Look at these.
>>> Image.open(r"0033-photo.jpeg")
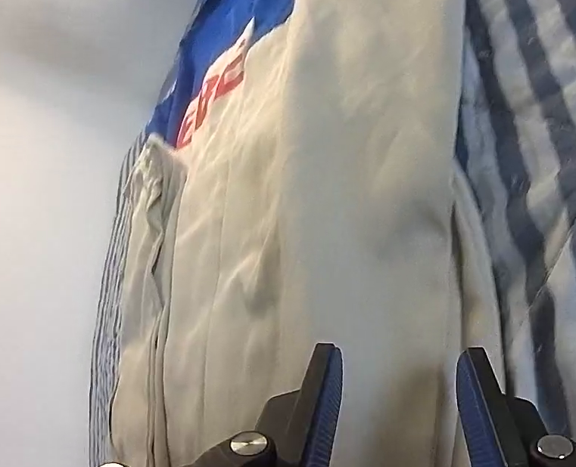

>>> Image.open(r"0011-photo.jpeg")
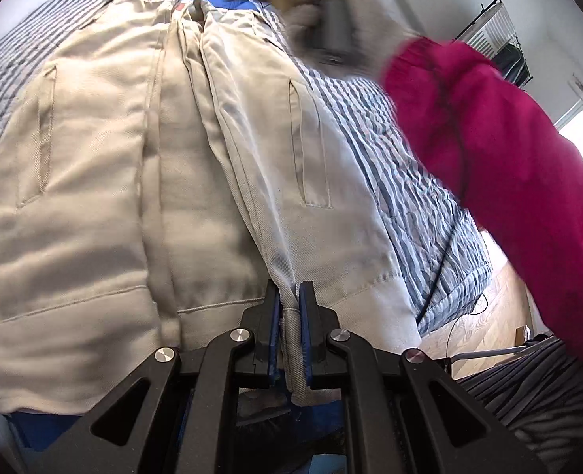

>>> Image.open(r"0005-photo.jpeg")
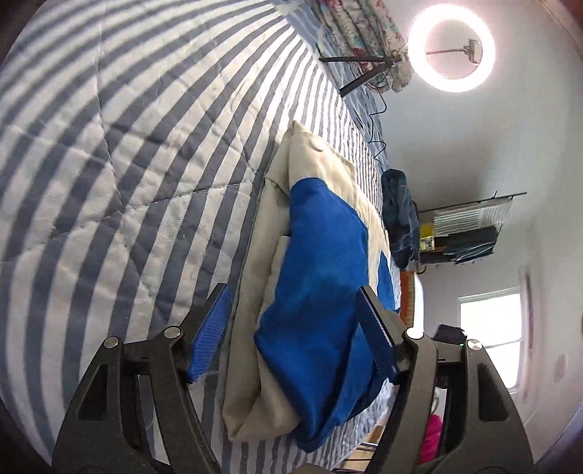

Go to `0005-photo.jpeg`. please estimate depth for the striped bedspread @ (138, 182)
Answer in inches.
3.9 inches.
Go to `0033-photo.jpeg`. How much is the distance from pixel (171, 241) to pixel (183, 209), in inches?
1.3 inches.
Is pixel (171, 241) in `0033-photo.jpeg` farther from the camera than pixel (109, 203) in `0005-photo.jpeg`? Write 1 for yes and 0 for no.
1
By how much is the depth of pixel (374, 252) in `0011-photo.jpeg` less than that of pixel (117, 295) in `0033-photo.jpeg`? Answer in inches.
17.6 inches.
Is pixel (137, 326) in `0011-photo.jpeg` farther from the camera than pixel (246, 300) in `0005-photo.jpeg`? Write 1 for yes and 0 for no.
0
